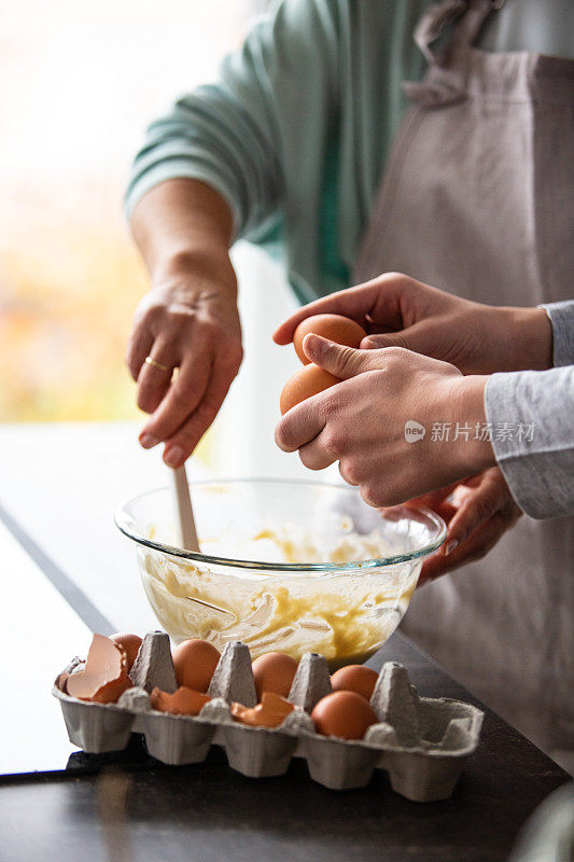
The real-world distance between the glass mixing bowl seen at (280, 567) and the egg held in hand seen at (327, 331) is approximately 22.0 cm.
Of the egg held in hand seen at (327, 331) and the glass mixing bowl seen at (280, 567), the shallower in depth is the glass mixing bowl.
